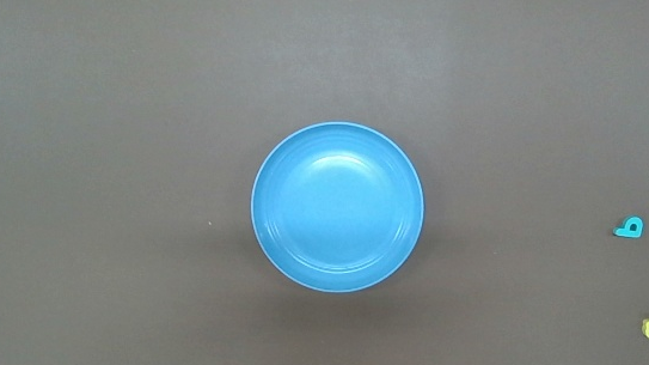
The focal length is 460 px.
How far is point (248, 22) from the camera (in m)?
0.515
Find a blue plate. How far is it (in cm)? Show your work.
Location: (337, 207)
Edge pixels: (276, 146), (398, 268)
Apparent size = sqrt((398 - 276)^2 + (268 - 146)^2) = 173 px
Real size: about 19.8 cm
Distance = focal length * real size / apparent size = 460 * 19.8 / 173 = 52.6 cm
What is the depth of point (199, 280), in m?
0.570
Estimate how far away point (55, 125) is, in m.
0.532
